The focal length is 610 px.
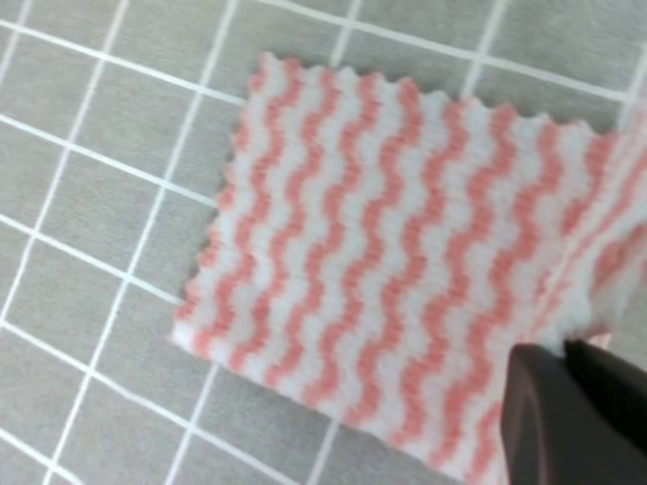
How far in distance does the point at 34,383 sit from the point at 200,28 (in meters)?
0.17

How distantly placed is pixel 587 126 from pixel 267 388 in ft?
0.47

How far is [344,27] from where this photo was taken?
0.24 metres

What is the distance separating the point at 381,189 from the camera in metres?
0.22

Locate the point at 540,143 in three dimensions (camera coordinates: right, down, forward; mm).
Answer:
(75, -38, 203)

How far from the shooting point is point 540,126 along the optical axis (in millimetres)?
205

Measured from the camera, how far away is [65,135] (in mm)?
275

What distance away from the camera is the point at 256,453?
232 mm

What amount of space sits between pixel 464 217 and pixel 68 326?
6.68 inches

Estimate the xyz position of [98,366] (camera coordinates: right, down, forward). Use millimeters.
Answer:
(-88, 44, 256)

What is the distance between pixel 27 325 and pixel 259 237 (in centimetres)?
11.4

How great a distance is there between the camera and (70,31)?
0.920ft

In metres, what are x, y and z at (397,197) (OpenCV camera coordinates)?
(0.030, -0.022, 0.216)

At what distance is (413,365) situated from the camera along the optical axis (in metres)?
0.21

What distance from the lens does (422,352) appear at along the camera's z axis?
209 mm

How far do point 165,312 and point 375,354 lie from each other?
0.09 meters

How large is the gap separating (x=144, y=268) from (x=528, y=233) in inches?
5.93

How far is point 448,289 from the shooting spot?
0.681 feet
